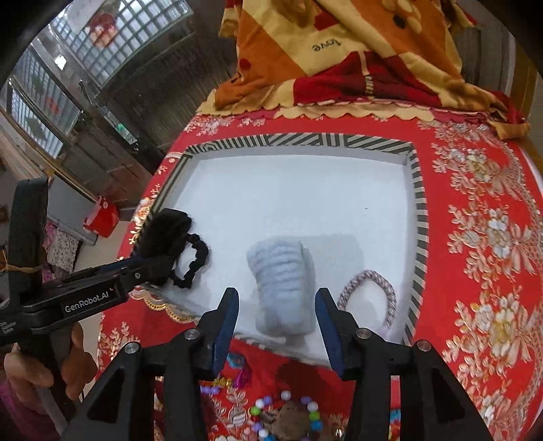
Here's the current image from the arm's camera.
What's the distance to point column 425, row 210 from the camera position, in mm? Tell me briefly.
=> Maybe 144 millimeters.
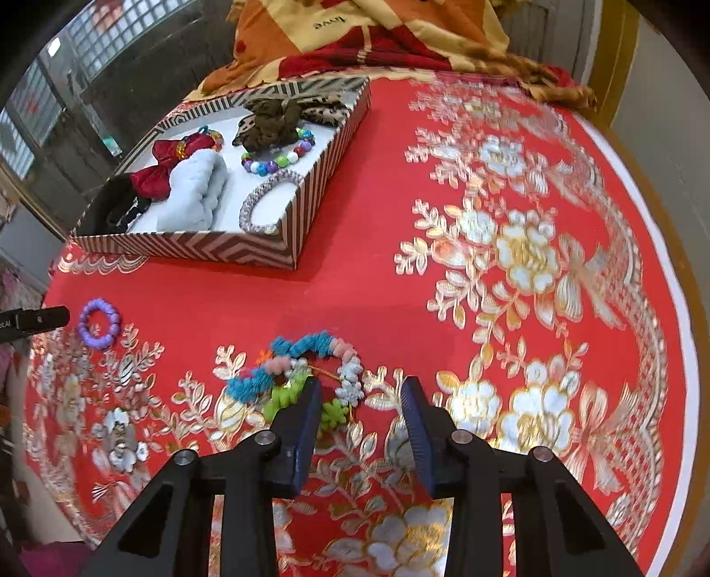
What's the distance to point column 226, row 376 from the camera position, in mm? Tell me briefly.
=> Maybe 136 millimeters.
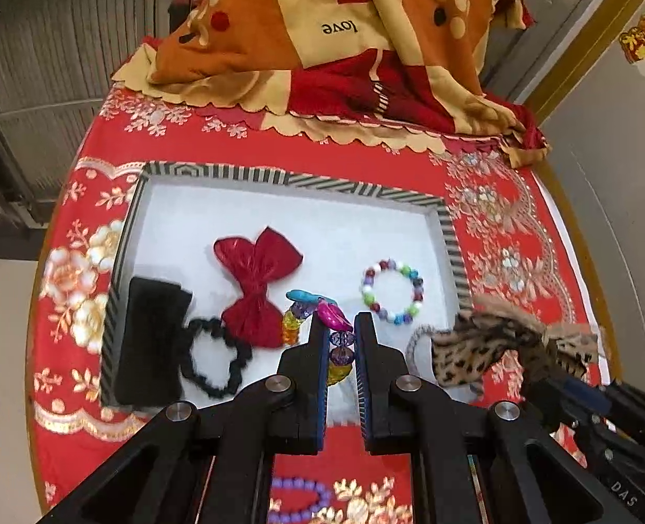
What's the distance to point column 261, row 201 from the camera position, in mm? Tell me briefly.
=> Maybe 324 millimeters.
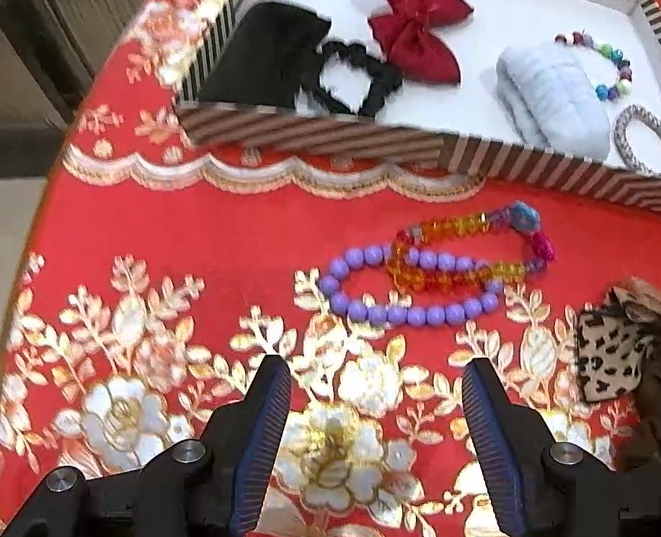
What's the distance to point column 13, row 82 from the camera position, in mm? Tell me briefly.
=> Maybe 945 millimeters.
